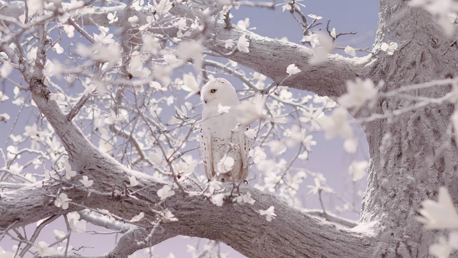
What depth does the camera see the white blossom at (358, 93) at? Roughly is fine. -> The camera is 108 centimeters from the white blossom at (358, 93).
